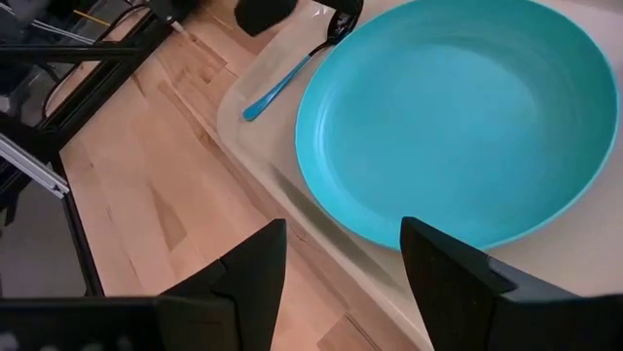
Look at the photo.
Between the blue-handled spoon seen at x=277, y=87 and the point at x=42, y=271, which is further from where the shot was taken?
point at x=42, y=271
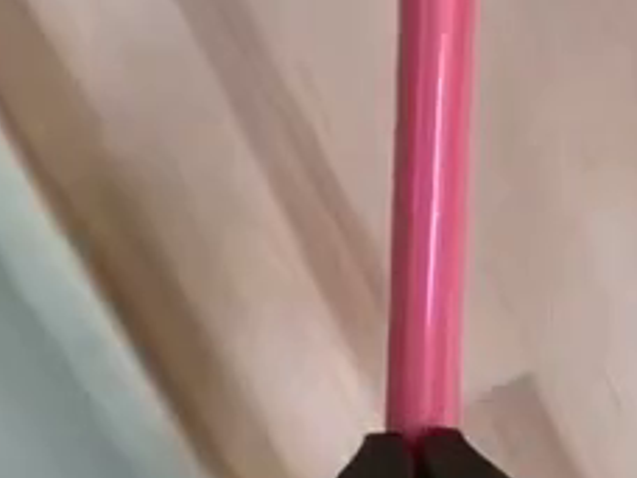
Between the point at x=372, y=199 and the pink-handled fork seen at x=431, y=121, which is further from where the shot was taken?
point at x=372, y=199
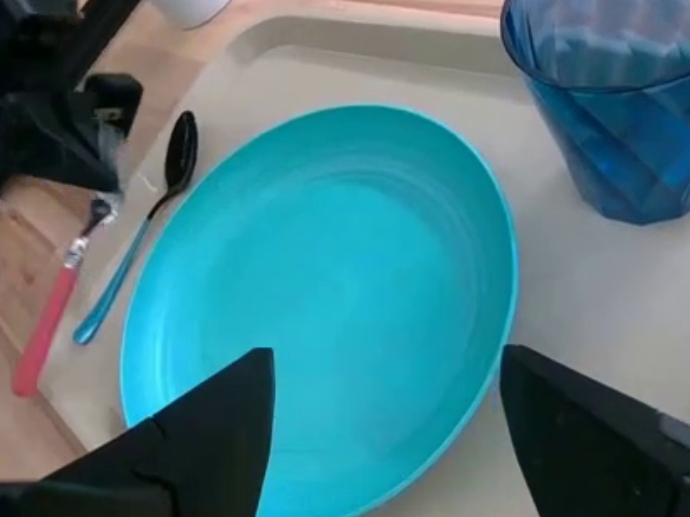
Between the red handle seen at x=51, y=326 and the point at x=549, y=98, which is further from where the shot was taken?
red handle seen at x=51, y=326
